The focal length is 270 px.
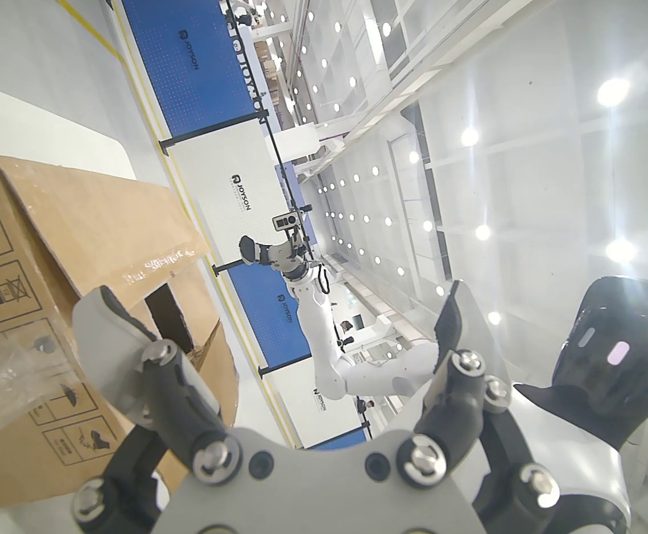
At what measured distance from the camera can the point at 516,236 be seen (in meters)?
4.753

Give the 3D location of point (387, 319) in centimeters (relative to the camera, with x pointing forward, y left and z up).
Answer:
(710.9, -166.4, -136.8)

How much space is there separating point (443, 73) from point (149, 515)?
251.09 inches

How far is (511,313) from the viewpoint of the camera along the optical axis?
5.217 meters

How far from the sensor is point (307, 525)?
0.154ft

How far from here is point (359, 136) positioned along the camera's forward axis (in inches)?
274.36

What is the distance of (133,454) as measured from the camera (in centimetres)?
7.3

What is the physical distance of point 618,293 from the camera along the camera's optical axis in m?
0.396

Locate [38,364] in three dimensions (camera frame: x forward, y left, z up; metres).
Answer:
(0.153, 0.177, -0.060)

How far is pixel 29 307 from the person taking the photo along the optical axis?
0.495ft

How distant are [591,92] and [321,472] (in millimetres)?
5292

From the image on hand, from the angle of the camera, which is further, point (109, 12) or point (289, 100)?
point (289, 100)

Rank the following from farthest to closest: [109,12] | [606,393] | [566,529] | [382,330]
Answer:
[382,330] → [109,12] → [606,393] → [566,529]

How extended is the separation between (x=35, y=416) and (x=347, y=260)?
838.7cm

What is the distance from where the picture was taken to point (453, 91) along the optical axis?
4.831m

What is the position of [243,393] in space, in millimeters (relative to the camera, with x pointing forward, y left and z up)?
(2808, 845, -1336)

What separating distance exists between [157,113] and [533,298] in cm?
623.9

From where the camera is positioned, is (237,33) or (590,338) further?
(237,33)

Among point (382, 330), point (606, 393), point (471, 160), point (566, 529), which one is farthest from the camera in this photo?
point (382, 330)

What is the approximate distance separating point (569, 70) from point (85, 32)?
534.3 centimetres

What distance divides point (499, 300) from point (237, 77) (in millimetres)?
5740

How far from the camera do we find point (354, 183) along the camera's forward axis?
26.090 ft

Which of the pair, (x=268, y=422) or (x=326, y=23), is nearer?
(x=268, y=422)
